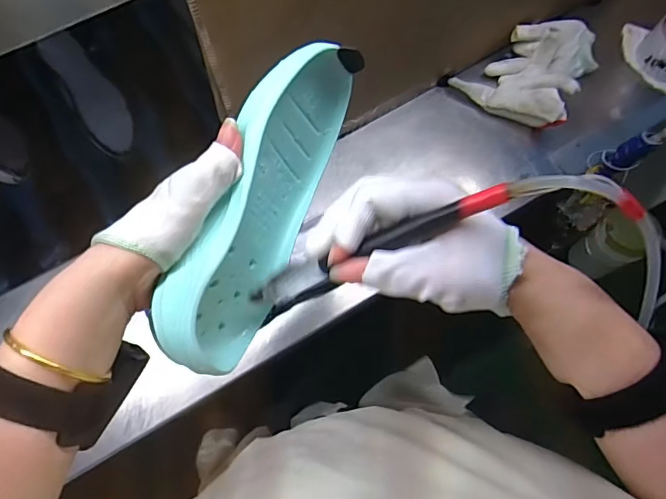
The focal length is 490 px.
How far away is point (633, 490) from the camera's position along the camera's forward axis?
0.294 meters

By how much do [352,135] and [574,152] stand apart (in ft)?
0.997

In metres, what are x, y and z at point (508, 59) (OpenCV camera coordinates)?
(0.249, -0.269, 0.695)

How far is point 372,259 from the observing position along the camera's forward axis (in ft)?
0.912

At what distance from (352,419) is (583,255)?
55.0cm

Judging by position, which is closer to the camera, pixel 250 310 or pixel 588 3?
pixel 250 310

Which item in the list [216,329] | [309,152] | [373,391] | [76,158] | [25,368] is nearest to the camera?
[25,368]

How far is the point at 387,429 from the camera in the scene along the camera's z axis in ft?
1.049

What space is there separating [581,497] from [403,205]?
0.558ft

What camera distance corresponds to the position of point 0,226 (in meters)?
0.696

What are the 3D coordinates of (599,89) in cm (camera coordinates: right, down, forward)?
(40.2, -24.2, 74.0)

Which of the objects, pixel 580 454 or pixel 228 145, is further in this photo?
pixel 580 454

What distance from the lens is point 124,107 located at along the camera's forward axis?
709 mm

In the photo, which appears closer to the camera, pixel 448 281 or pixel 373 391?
pixel 448 281

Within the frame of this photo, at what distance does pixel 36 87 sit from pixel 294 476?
686 millimetres

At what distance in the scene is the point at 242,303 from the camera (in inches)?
12.94

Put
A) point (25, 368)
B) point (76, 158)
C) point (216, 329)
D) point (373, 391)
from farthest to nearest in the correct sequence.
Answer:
point (373, 391)
point (76, 158)
point (216, 329)
point (25, 368)

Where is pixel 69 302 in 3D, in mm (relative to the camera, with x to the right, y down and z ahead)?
(-142, 28, 263)

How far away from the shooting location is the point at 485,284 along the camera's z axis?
26.2 centimetres

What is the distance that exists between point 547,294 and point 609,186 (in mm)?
64

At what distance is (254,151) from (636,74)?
25.91 inches

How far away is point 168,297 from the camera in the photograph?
285mm

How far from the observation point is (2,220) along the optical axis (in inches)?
27.45
